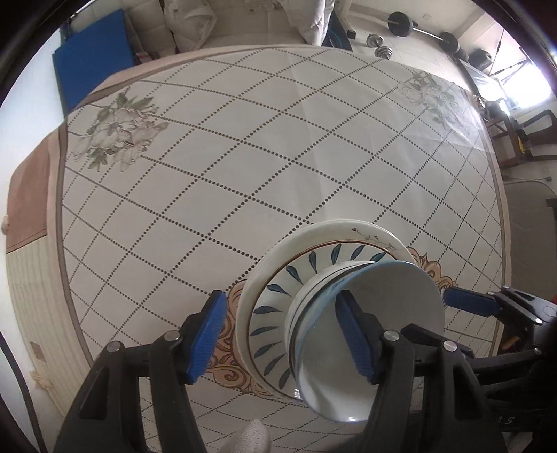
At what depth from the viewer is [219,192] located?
0.224 m

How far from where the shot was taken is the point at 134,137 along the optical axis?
0.216m

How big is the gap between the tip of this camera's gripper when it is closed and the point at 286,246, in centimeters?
5.9

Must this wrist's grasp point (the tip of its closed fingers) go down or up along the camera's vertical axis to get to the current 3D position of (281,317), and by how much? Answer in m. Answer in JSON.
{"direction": "down", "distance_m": 0.045}

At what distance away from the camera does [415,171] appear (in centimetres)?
24.1

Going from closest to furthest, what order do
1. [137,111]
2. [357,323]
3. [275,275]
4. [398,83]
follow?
[357,323], [275,275], [137,111], [398,83]

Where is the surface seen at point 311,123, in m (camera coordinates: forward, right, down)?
(0.232, 0.038, -0.137)

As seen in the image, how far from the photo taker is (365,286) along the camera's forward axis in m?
0.124

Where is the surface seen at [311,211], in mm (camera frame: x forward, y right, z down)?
(230, 35, -28)

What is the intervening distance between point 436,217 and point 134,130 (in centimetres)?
43.8

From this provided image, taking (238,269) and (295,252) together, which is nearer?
(295,252)

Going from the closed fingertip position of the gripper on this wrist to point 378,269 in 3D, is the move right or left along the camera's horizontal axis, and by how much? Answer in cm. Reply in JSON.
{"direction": "right", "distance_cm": 6.1}

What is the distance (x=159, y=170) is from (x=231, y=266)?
0.146 m

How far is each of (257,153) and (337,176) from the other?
95mm

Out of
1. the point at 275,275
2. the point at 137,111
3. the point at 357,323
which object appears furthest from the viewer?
the point at 137,111

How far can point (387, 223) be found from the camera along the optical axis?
0.236 m

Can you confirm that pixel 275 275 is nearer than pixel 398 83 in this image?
Yes

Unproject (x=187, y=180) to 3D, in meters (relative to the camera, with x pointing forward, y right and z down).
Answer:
(0.221, -0.105, -0.064)

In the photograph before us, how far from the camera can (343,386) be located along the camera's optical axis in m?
0.114

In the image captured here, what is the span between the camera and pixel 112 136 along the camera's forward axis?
21.3cm

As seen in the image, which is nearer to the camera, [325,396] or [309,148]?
[325,396]

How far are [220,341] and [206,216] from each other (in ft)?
0.474

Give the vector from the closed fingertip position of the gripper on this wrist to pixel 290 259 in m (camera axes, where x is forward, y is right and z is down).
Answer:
(0.051, 0.010, -0.015)

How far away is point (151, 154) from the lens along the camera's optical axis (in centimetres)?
21.8

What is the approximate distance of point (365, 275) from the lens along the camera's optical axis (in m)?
0.121

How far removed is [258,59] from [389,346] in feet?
1.137

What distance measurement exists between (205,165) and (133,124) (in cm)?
14.2
